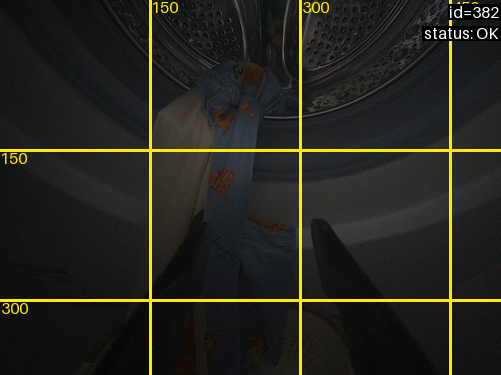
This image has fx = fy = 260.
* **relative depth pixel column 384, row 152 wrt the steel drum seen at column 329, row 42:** -20.6 centimeters.
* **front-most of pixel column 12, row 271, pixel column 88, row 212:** Pixel column 88, row 212.
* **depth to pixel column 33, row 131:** 18.5 centimeters.
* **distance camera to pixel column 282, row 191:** 22.0 centimeters.
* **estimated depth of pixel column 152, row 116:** 17.9 centimeters.
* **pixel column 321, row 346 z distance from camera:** 32.7 centimeters.
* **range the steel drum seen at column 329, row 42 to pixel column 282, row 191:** 31.4 centimeters.
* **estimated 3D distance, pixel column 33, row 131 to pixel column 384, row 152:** 26.4 centimeters.
